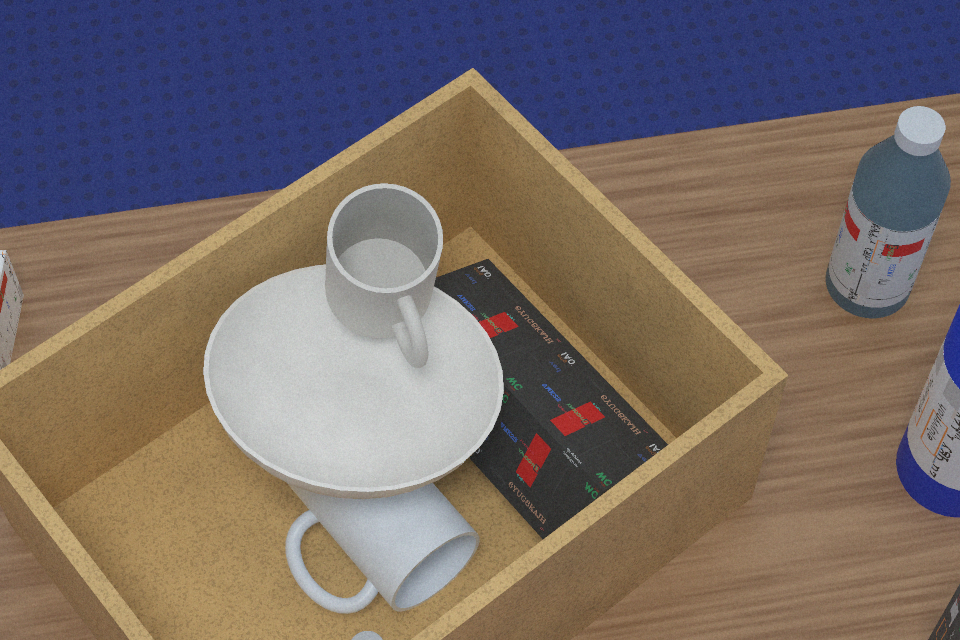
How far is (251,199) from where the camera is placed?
1400 mm

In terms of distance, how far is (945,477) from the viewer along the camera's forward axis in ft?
4.034

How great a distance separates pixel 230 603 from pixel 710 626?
12.34 inches

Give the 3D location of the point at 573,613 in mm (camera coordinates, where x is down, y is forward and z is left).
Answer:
(184, 1185, -59)

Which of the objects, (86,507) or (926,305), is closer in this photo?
(86,507)

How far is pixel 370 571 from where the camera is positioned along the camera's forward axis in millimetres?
1195

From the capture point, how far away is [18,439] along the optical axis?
3.864 ft

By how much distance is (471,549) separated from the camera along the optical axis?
1.227 meters

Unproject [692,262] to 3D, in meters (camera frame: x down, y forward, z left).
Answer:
(-0.042, 1.374, -0.155)

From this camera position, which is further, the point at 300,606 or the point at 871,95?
the point at 871,95

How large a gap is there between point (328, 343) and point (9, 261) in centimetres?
24.7

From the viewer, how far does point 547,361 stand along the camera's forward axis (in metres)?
1.239

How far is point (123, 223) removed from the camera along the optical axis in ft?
4.556

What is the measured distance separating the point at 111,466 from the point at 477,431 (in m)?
0.272

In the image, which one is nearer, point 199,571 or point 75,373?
point 75,373

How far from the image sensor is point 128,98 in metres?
2.300

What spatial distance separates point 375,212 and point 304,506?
0.711 ft
